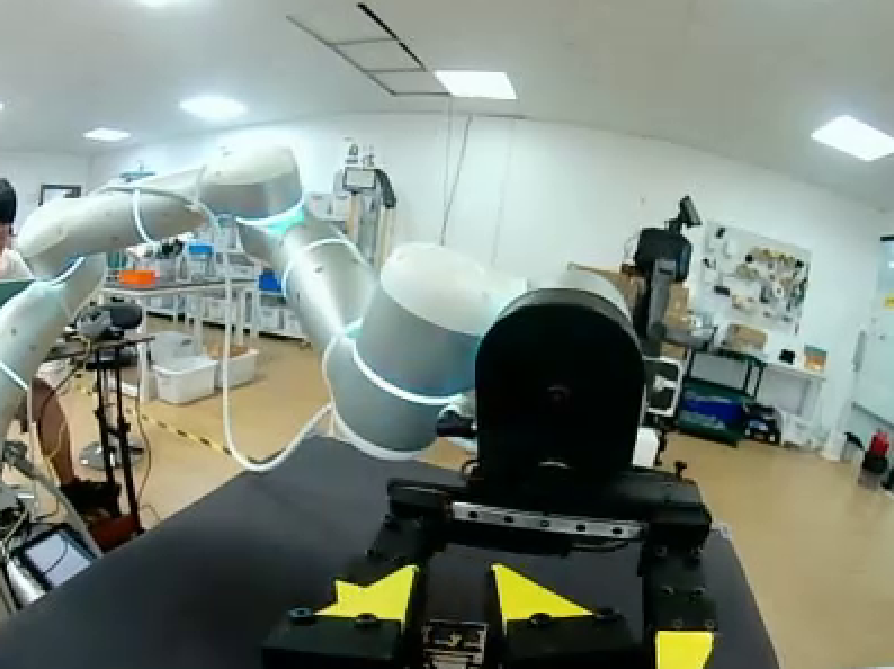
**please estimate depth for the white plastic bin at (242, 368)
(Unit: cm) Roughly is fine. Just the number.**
310

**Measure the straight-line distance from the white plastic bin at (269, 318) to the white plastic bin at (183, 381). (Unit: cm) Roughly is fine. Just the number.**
210

